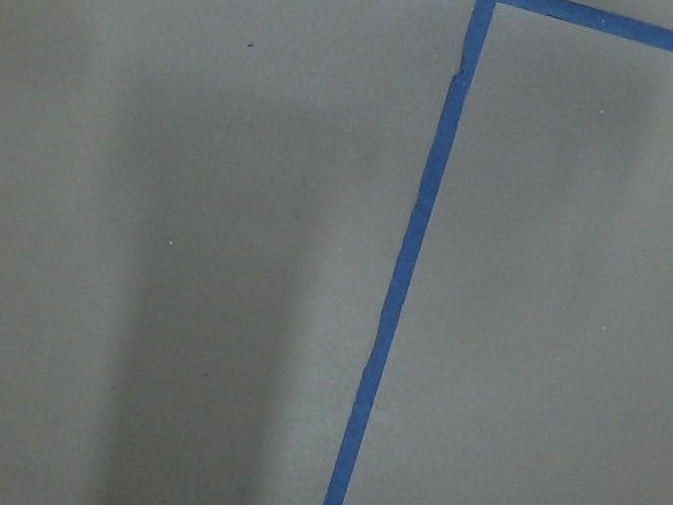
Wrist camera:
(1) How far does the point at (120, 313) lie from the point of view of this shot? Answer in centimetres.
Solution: 34.2 cm
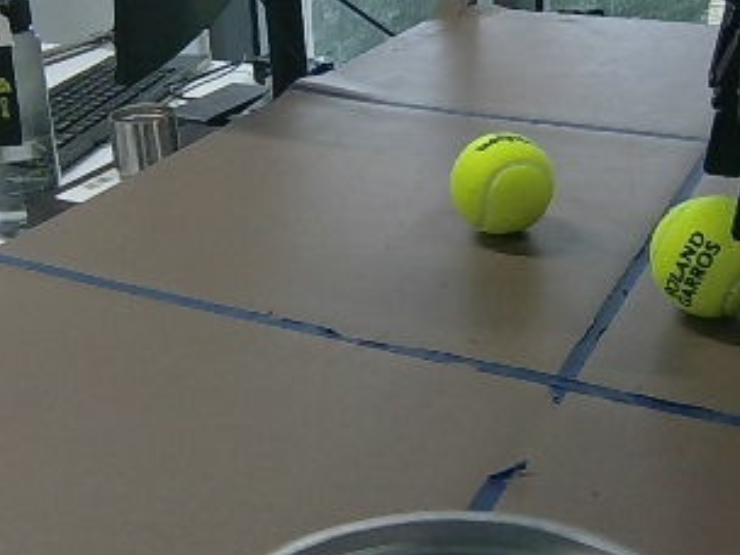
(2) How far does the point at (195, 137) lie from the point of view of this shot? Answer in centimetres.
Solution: 104.7 cm
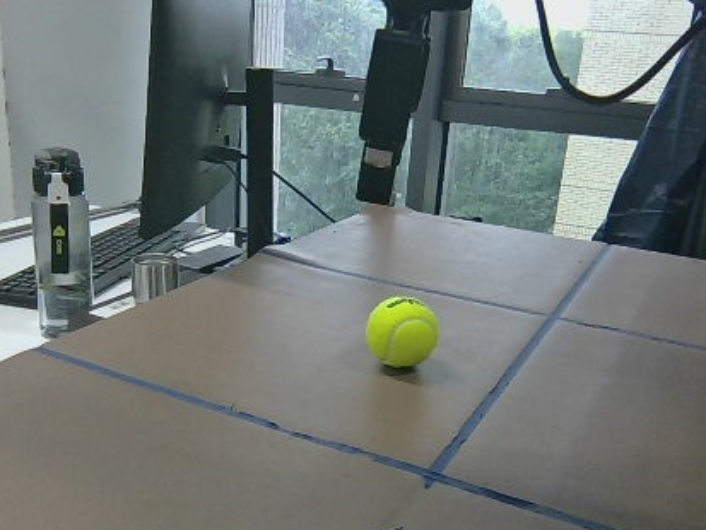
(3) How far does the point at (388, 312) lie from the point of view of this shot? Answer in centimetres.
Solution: 74.0 cm
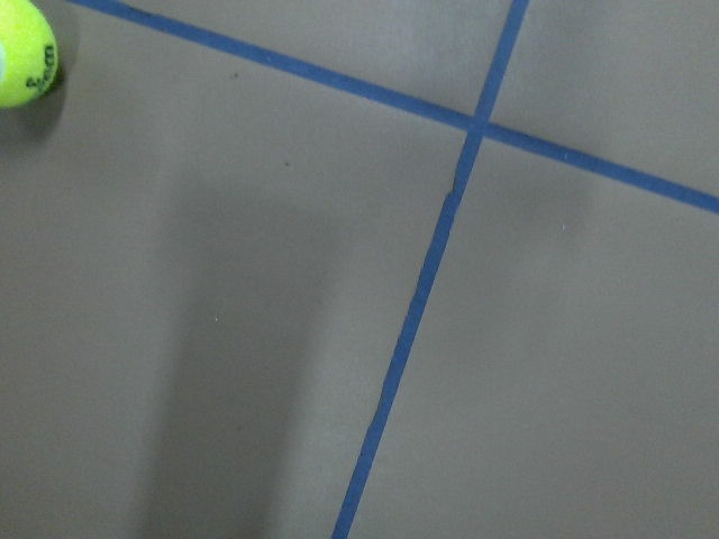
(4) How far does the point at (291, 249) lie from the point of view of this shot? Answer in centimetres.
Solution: 34.2 cm
